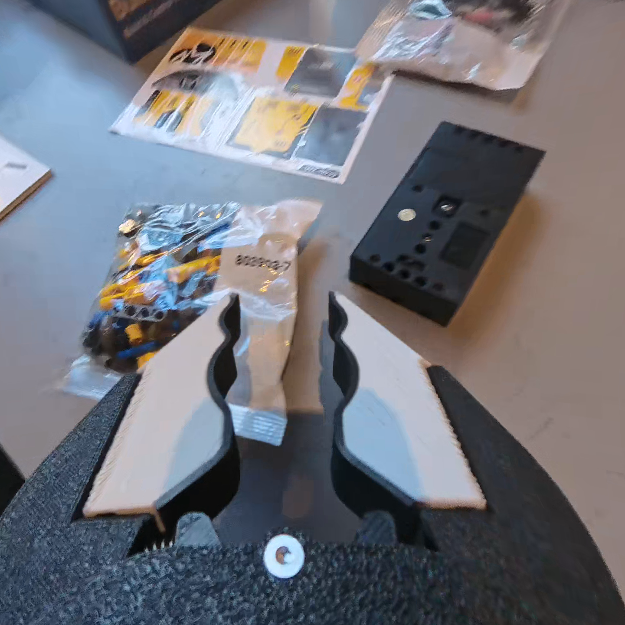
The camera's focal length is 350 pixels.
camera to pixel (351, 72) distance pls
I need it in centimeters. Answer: The z-distance from the camera to pixel (351, 72) is 27.4 cm.
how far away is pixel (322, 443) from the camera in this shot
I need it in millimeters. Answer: The distance between the lens and pixel (322, 443) is 163 mm.
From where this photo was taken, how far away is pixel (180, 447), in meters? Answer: The z-distance from the camera to pixel (180, 447) is 0.069 m.
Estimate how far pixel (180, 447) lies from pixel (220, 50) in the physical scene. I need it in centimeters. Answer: Pixel (220, 50) and pixel (180, 447) are 34.1 cm apart.
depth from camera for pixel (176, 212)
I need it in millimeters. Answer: Looking through the camera, pixel (176, 212) is about 201 mm away.
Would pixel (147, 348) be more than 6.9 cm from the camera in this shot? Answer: yep
